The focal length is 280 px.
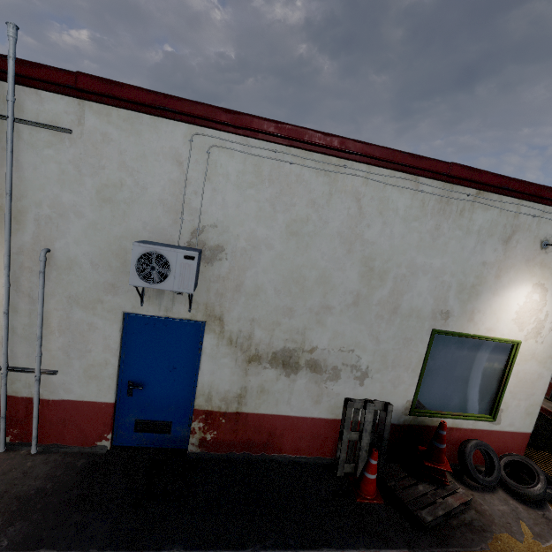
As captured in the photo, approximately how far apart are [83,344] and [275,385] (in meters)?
2.83

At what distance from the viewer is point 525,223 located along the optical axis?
4.48 metres

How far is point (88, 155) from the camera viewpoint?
11.7 ft

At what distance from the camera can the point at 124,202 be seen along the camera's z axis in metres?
3.70

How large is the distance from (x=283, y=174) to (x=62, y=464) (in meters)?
5.04

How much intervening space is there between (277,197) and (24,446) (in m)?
5.11

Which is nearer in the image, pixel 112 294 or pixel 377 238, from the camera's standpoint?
pixel 112 294

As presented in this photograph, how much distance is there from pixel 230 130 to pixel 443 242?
355 centimetres

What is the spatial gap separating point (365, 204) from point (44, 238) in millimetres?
4338

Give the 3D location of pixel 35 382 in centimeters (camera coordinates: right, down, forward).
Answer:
(-326, 145, 387)

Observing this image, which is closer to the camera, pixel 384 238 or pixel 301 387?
pixel 384 238

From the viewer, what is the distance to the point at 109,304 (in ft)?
12.9

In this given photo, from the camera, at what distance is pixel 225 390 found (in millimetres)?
4374

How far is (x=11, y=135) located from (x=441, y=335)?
21.6 ft

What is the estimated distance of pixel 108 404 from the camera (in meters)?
4.18

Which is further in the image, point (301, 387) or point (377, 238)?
point (301, 387)

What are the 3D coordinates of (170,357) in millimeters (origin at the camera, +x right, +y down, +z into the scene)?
(-1579, 1213, 4238)

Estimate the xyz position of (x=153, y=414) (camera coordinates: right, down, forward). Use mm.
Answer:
(-1885, 2133, 4374)

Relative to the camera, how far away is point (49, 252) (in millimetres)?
3682

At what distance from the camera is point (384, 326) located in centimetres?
451

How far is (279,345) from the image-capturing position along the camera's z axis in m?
4.34
